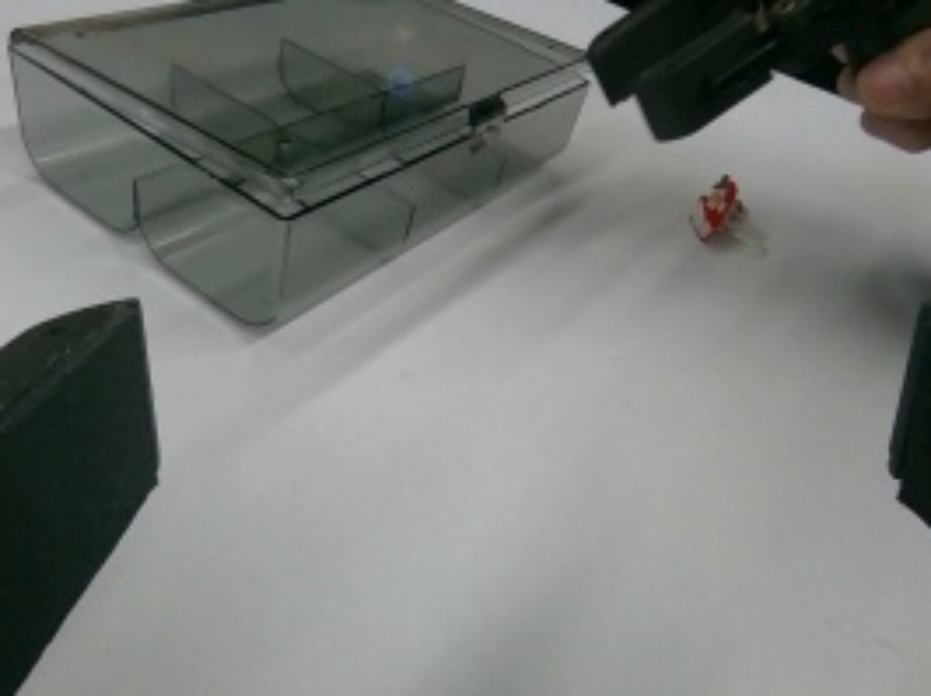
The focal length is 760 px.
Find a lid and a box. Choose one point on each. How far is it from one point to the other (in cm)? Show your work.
Lid: at (302, 85), depth ≈ 33.7 cm
Box: at (313, 180), depth ≈ 20.3 cm
Gap in the image plane ≈ 6.6 cm
Depth gap = 33.7 - 20.3 = 13.4 cm
Total distance = √(gap in the image plane² + depth gap²) = √(6.6² + 13.4²) = 14.9 cm
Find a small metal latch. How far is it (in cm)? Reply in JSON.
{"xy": [488, 110], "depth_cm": 25.9}
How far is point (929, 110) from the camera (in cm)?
26.3
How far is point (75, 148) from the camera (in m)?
0.238
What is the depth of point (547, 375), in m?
0.239
